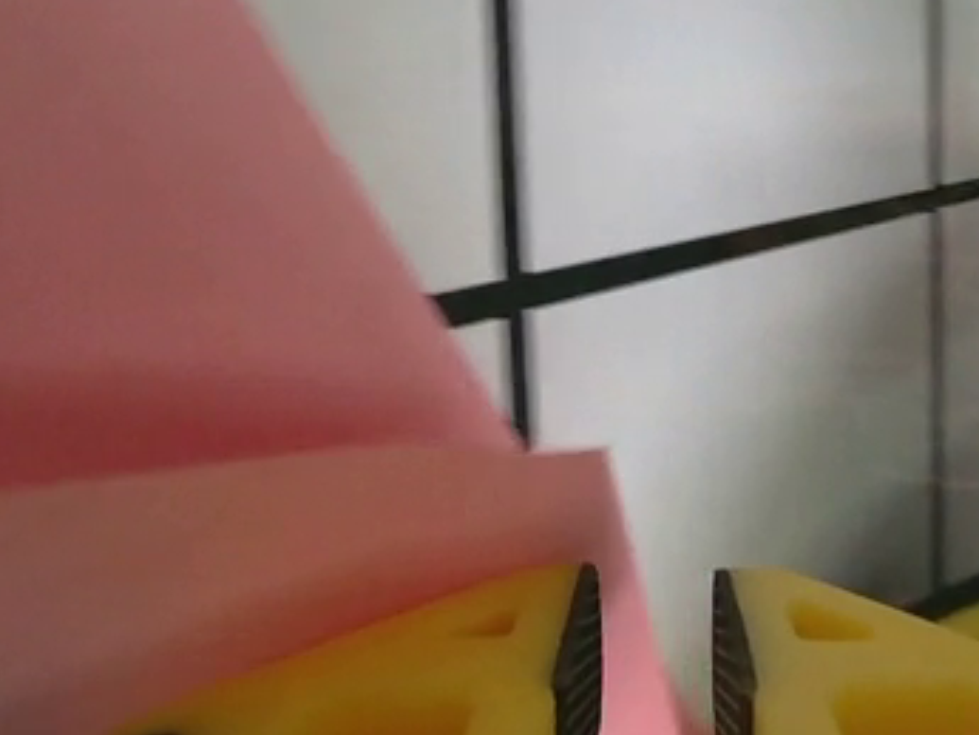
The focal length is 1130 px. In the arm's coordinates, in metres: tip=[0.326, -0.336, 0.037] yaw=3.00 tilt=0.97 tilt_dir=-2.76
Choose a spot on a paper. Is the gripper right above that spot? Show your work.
Paper: pixel (26, 234)
Spot straight below the gripper: (434, 546)
Error right in the picture: about -0.038 m
Error up in the picture: about 0.033 m
Picture right, in the arm's axes = (cos(yaw), sin(yaw)) = (cos(3.00), sin(3.00)) = (-0.990, 0.141)
Picture up, in the arm's axes = (-sin(yaw), cos(yaw)) = (-0.141, -0.990)
Move = error right * picture right + error up * picture up = -0.038 * (-0.990, 0.141) + 0.033 * (-0.141, -0.990) = (0.033, -0.038) m
Goal = tip + move = (0.326, -0.336) + (0.033, -0.038) = (0.359, -0.374) m
Length of the move = sqrt(0.033^2 + (-0.038)^2) = 0.050 m
Lined up (within 0.02 m)? 0.050 >= 0.02, so no
